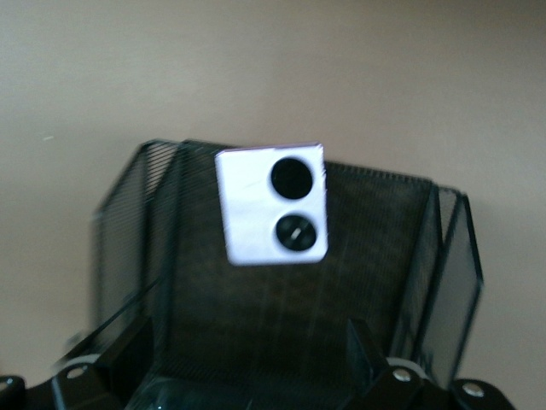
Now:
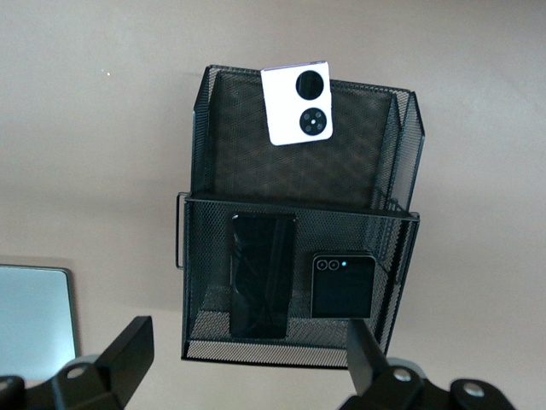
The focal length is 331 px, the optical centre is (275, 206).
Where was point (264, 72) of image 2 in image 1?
[223, 154]
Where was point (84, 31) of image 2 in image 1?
[22, 84]
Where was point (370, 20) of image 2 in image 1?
[401, 77]
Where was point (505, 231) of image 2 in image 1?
out of view
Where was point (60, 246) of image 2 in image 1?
out of view
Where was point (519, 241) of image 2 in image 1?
out of view
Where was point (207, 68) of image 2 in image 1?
[144, 146]
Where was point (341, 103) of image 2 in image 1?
[355, 192]
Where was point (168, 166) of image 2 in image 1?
hidden
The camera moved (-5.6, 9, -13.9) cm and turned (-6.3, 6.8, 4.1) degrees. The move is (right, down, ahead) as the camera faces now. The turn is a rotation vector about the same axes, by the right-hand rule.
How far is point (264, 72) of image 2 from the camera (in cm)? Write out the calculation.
Same point in image 1: (223, 154)
Lens distortion: small
With the camera's turn undone = (223, 154) rotated by (6.3, -6.8, -4.1) degrees = (175, 119)
Disparity in x = 175 - 264 = -89 px
Pixels from centre = 175 - 275 = -100 px
Depth = (focal length * move right - pixels from centre * move ahead) / disparity = (331 * (-5.6) - (-100) * (-13.9)) / (-89) = (-1853.6 - 1390) / (-89) = -3243.6 / (-89) = 36.4 cm
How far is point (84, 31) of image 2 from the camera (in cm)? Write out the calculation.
Same point in image 1: (22, 84)
Lens distortion: small
With the camera's turn undone = (22, 84) rotated by (6.3, -6.8, -4.1) degrees = (-73, 47)
Disparity in x = -73 - 84 = -157 px
Pixels from centre = -73 - 275 = -348 px
Depth = (focal length * move right - pixels from centre * move ahead) / disparity = (331 * (-5.6) - (-348) * (-13.9)) / (-157) = (-1853.6 - 4837.2) / (-157) = -6690.8 / (-157) = 42.6 cm
